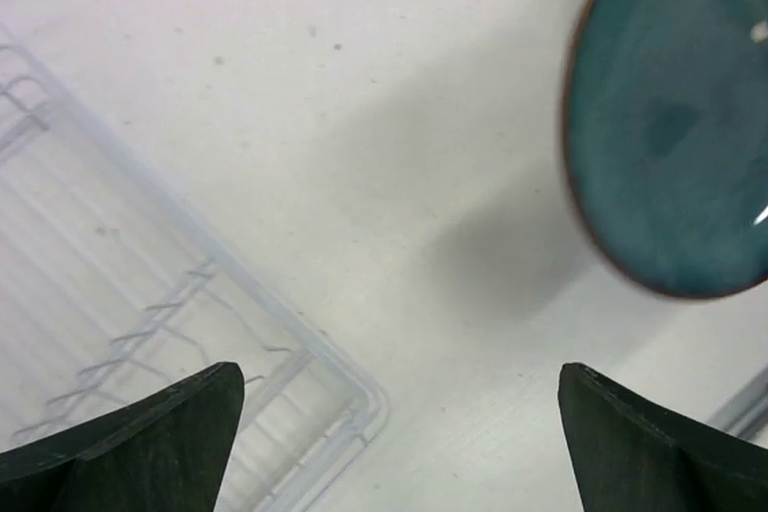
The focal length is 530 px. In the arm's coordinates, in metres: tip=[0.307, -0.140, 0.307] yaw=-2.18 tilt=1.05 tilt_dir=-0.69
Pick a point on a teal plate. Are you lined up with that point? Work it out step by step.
Teal plate: pixel (707, 165)
Going straight down, the gripper lands at: (365, 392)
Offset right in the image: about 0.190 m
Offset up in the image: about 0.125 m
Image right, in the arm's axes = (cos(yaw), sin(yaw)) = (cos(-2.18), sin(-2.18)) = (-0.572, -0.820)
Image up, in the arm's axes = (-sin(yaw), cos(yaw)) = (0.820, -0.572)
Move = offset right * image right + offset up * image up = 0.190 * (-0.572, -0.820) + 0.125 * (0.820, -0.572) = (-0.006, -0.227) m
Target = tip + move = (0.307, -0.140) + (-0.006, -0.227) = (0.301, -0.367) m
Distance to move = sqrt((-0.006)^2 + (-0.227)^2) = 0.227 m
Lined up (within 0.02 m)? 0.227 >= 0.02, so no
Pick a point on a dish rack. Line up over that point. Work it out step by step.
Dish rack: pixel (116, 295)
Going straight down, the gripper lands at: (365, 392)
Offset right in the image: about -0.208 m
Offset up in the image: about 0.079 m
Image right, in the arm's axes = (cos(yaw), sin(yaw)) = (cos(-2.18), sin(-2.18)) = (-0.572, -0.820)
Image up, in the arm's axes = (-sin(yaw), cos(yaw)) = (0.820, -0.572)
Move = offset right * image right + offset up * image up = -0.208 * (-0.572, -0.820) + 0.079 * (0.820, -0.572) = (0.184, 0.125) m
Target = tip + move = (0.307, -0.140) + (0.184, 0.125) = (0.491, -0.015) m
Distance to move = sqrt(0.184^2 + 0.125^2) = 0.222 m
Already lined up (within 0.02 m)? 0.222 >= 0.02, so no
